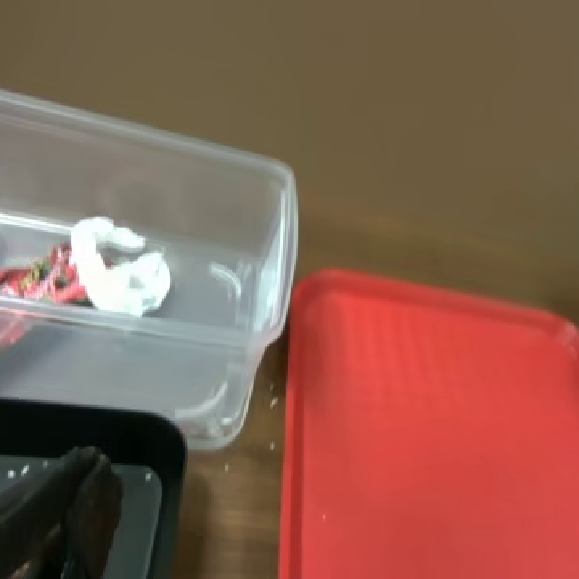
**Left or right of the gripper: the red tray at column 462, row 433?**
Right.

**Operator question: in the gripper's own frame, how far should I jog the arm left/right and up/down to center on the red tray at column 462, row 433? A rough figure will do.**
70 mm right, 195 mm down.

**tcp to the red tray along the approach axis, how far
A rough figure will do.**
233 mm.

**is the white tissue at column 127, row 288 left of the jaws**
Yes.

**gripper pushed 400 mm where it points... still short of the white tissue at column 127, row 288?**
No.

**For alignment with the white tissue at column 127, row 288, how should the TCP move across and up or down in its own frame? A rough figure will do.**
165 mm left, 83 mm down.

